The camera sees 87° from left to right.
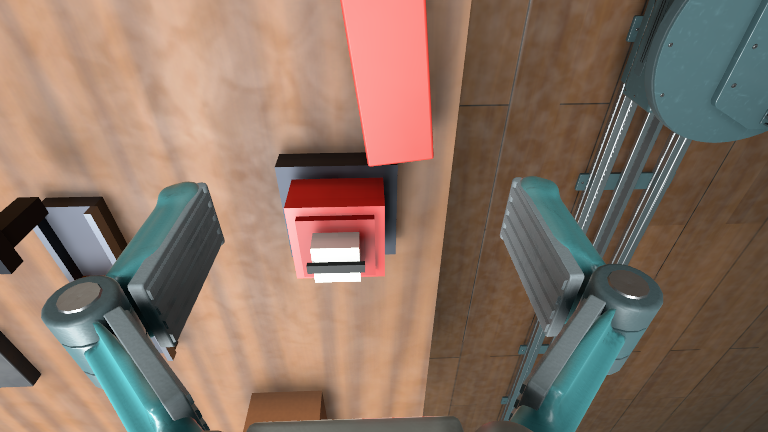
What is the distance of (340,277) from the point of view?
0.32 m

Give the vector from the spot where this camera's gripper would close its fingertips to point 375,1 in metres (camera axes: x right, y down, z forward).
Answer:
(0.002, -0.123, 0.100)

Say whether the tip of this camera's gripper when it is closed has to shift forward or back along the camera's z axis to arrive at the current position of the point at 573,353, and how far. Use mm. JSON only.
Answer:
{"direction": "back", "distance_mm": 57}

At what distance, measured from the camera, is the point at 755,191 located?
4.335 ft

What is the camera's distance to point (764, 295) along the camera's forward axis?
165.1cm

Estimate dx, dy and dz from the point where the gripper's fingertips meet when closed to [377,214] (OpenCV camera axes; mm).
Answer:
(2, 1, 175)

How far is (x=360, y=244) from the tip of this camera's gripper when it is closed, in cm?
18.7

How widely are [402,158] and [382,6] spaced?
0.10m

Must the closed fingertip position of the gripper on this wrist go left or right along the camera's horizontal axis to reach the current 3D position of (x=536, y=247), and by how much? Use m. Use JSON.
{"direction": "right", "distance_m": 0.050}

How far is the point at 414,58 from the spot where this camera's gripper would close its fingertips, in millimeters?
157

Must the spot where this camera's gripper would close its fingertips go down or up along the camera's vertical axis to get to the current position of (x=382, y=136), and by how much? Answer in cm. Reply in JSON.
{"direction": "up", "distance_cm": 5.4}

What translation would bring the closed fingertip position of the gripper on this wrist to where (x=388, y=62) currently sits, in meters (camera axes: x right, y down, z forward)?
(0.010, -0.095, 0.122)

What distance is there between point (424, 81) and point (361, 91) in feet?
0.14

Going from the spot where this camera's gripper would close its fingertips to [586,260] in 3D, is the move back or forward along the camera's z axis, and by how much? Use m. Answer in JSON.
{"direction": "back", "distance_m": 0.036}

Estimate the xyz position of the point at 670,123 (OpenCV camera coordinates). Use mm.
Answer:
(633, -204, 894)

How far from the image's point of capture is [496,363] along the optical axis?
6.191 ft

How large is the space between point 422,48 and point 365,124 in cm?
6.3

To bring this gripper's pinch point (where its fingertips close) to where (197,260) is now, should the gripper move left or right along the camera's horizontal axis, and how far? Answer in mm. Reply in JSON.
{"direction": "left", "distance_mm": 48}

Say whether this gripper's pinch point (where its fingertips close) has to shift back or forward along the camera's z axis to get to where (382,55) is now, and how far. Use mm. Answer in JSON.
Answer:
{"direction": "forward", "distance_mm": 119}

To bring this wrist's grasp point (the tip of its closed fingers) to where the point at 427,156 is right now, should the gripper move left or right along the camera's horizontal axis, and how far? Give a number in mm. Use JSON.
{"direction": "right", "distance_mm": 40}
